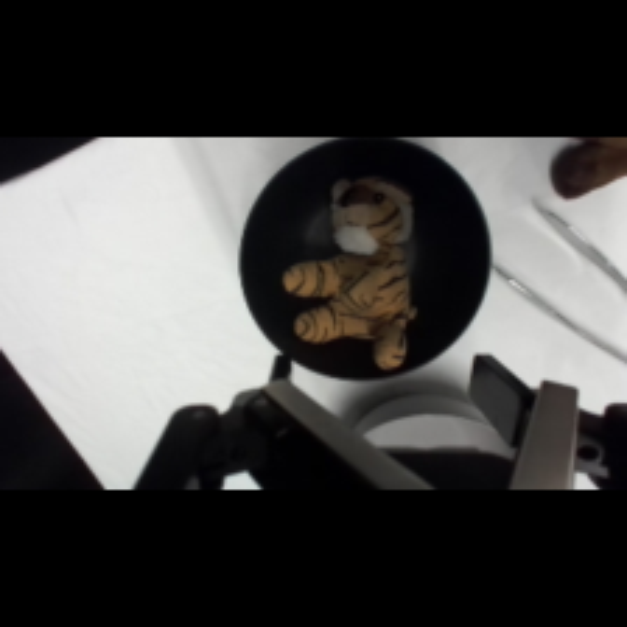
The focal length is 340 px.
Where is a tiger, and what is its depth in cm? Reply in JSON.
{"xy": [368, 289], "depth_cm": 26.2}
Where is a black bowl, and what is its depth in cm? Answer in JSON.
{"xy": [289, 225], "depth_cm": 27.8}
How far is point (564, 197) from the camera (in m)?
0.252
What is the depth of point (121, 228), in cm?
31.6
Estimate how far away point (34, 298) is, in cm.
35.8
